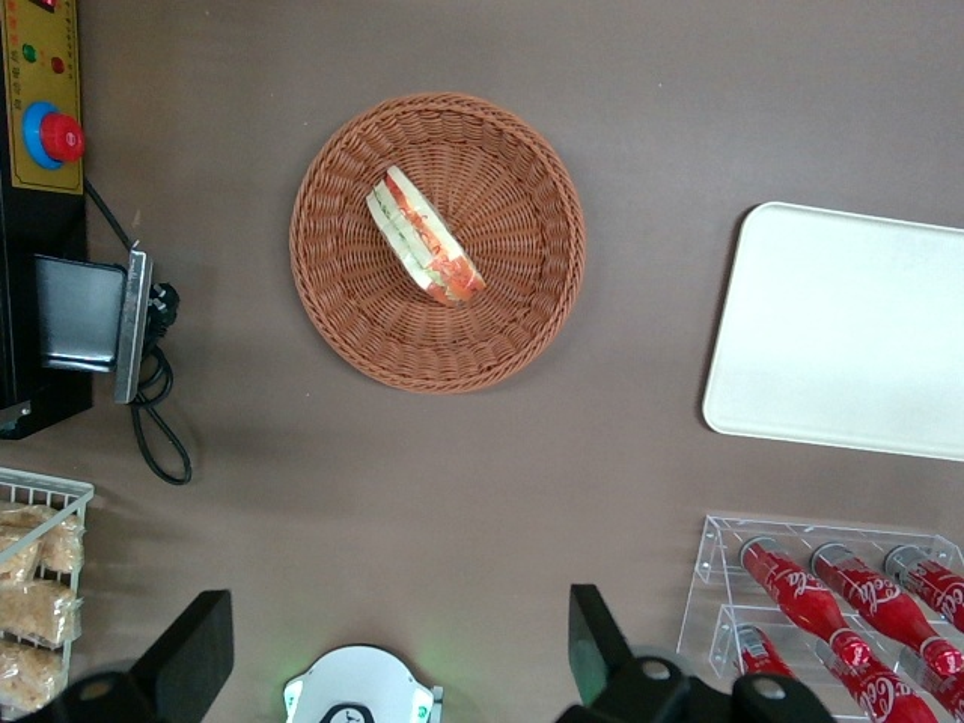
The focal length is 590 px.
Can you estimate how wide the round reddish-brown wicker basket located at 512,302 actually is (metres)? Looks like 0.294 metres.
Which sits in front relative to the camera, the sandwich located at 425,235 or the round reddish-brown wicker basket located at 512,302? The sandwich is closer to the camera.
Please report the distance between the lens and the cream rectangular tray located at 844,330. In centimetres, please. About 66.1 centimetres from the camera.
